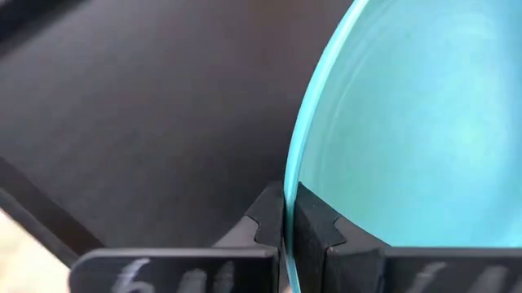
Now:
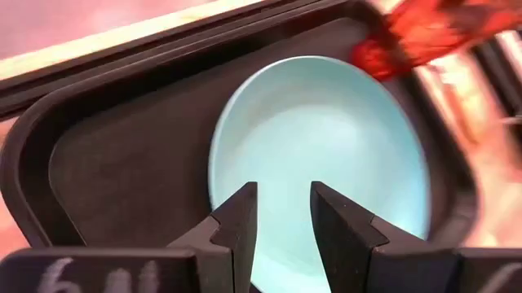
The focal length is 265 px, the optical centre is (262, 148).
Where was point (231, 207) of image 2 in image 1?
on the gripper
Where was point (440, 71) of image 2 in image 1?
out of view
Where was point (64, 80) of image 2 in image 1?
out of view
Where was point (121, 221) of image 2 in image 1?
[43, 142]
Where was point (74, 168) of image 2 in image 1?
out of view
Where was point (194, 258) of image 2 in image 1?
on the gripper
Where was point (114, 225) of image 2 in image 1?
[37, 146]
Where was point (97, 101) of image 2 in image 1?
out of view
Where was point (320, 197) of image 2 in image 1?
on the gripper
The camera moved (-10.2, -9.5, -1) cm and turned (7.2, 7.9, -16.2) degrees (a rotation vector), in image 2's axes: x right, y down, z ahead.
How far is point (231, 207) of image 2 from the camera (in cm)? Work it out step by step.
In image 1: it moves with the camera, so can't triangulate
Depth by eye: about 7.9 cm
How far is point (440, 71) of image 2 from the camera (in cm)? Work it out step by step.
In image 1: out of view, so can't triangulate
Depth by eye: about 43.1 cm
